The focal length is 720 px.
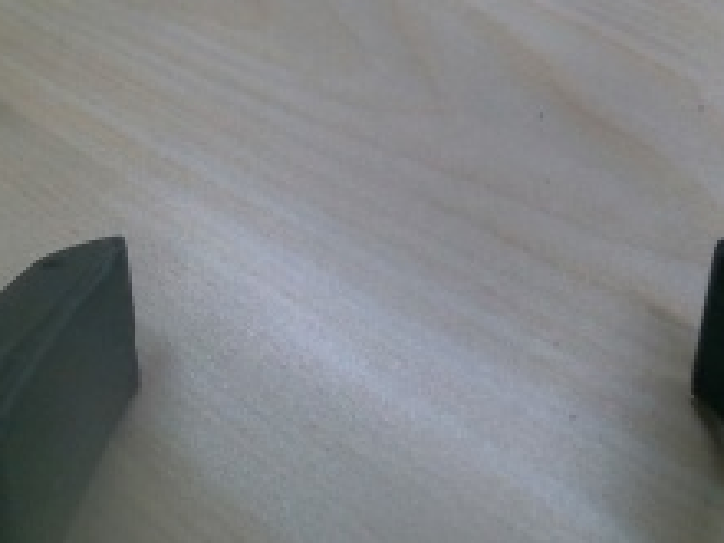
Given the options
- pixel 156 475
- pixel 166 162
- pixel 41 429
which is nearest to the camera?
pixel 41 429

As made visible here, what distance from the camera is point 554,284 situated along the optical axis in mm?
109

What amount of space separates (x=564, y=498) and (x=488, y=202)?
0.151 ft

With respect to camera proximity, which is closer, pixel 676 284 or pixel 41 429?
pixel 41 429

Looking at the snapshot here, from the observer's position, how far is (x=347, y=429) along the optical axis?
0.100 metres

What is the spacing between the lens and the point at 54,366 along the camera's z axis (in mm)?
69

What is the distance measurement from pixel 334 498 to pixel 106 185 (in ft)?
0.203

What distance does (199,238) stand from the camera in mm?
112

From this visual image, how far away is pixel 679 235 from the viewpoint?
11.3 centimetres

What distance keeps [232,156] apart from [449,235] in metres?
0.038

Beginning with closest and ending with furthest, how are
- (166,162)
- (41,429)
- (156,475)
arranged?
(41,429) → (156,475) → (166,162)

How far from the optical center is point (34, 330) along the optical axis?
69mm

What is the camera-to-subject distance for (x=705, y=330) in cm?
8.8

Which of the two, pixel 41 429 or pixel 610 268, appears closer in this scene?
pixel 41 429

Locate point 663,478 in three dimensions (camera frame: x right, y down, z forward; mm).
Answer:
(40, 28, 97)

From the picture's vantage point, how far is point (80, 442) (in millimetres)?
76

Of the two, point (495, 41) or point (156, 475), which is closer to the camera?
point (156, 475)

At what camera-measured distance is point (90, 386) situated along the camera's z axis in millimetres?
78

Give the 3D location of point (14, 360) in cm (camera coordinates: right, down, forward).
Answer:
(-3.1, 0.8, 6.4)

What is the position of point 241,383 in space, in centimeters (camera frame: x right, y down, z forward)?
(-1.7, 1.6, 10.2)

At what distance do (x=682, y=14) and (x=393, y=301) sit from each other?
81 millimetres

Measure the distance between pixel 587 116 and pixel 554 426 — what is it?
0.055 m

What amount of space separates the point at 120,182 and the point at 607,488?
0.285 ft
